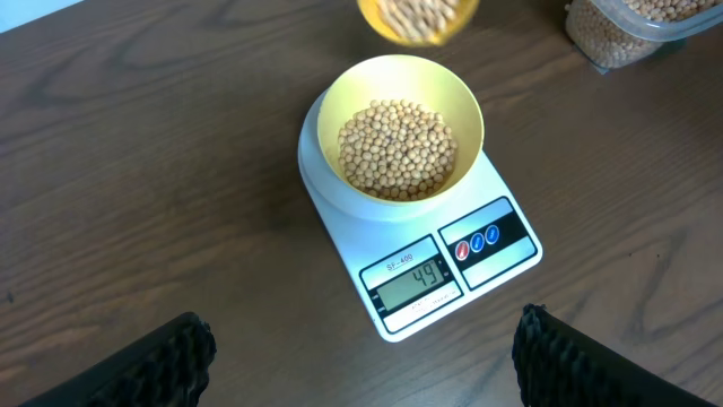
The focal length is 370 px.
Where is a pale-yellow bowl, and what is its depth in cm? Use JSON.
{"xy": [392, 77], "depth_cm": 29.3}
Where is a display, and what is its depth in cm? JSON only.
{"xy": [423, 277], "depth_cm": 29.2}
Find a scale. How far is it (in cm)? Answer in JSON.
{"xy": [427, 254], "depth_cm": 29.6}
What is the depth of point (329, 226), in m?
0.30
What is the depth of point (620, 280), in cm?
31.0
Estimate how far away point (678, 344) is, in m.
0.29
